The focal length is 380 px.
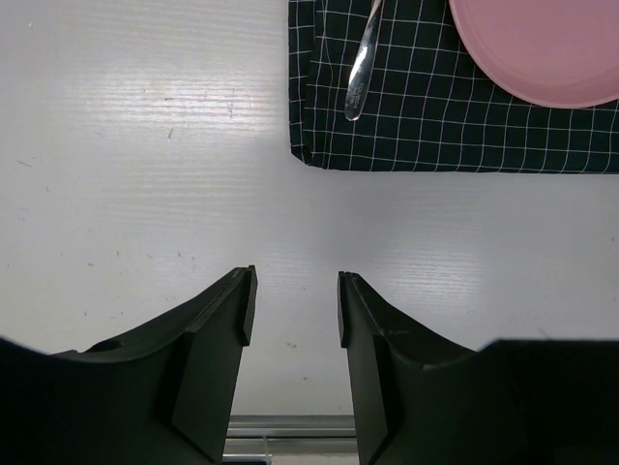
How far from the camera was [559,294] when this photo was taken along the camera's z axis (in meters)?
0.35

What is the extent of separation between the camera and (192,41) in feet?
0.89

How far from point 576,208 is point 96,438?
1.254 ft

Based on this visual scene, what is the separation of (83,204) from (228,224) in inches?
4.62

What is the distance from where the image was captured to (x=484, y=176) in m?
0.31

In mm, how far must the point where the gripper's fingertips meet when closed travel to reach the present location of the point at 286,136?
174

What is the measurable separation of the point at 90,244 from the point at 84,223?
0.061 feet

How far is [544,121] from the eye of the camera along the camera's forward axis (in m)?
0.30

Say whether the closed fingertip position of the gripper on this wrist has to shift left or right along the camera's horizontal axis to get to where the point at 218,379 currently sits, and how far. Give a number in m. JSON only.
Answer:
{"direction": "left", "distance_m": 0.019}

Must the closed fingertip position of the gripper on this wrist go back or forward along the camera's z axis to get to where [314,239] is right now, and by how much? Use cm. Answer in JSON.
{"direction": "forward", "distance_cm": 17.5}

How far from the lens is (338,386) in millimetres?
375

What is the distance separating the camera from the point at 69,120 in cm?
28.4

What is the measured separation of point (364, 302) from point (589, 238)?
32.9 centimetres

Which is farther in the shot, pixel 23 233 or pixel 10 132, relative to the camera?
pixel 23 233

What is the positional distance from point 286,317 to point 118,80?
234mm

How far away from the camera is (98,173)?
0.977ft

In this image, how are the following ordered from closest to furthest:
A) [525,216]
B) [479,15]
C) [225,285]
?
[225,285]
[479,15]
[525,216]

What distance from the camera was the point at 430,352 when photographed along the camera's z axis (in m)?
0.07

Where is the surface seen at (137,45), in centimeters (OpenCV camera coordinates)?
(-12.3, -13.7, 27.0)

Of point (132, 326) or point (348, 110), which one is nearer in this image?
point (348, 110)

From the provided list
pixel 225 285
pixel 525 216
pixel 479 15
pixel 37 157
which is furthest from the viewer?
pixel 525 216

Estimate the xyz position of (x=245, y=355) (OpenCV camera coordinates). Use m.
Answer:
(-0.061, 0.112, 0.358)

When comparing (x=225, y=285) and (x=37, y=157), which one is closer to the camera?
(x=225, y=285)

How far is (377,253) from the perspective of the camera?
331mm

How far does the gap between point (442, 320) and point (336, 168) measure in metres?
0.18

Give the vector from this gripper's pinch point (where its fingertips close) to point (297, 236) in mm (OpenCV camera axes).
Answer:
(-4, -16, 173)

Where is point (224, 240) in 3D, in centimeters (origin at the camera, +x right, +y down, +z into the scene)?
(-7.1, 0.4, 32.1)
